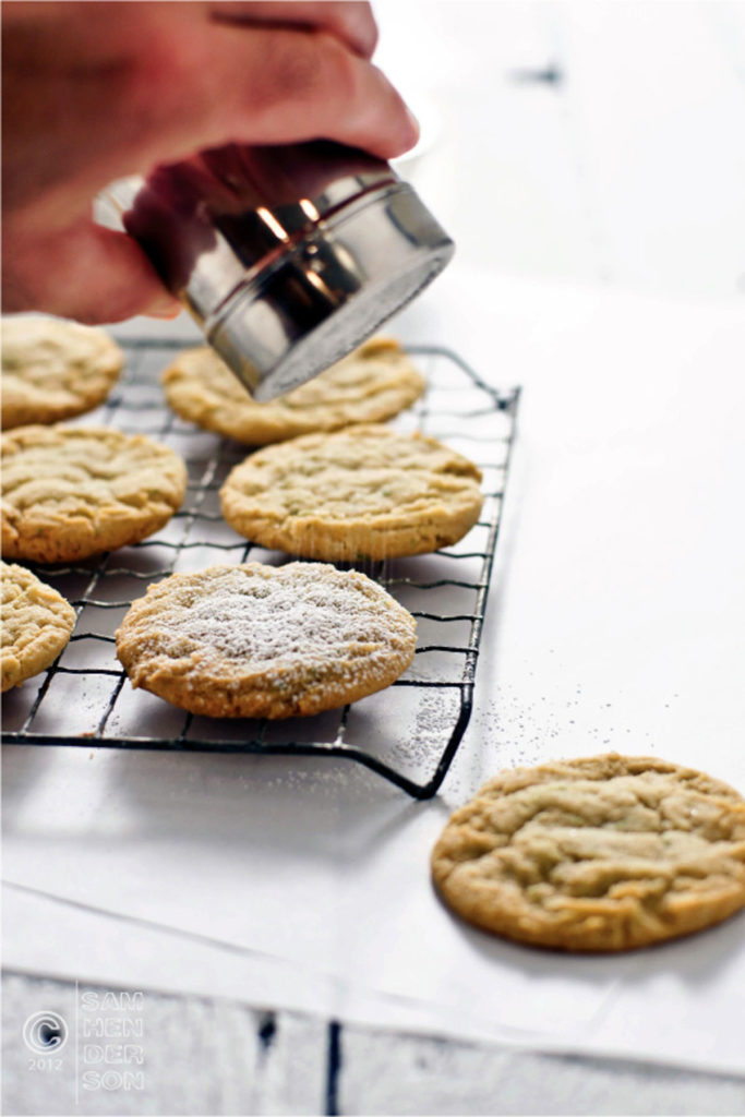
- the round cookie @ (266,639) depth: 51.7 cm.
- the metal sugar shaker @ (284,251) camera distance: 44.6 cm.
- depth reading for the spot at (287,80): 42.7 cm.
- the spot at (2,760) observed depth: 51.4 cm.
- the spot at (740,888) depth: 44.8 cm.
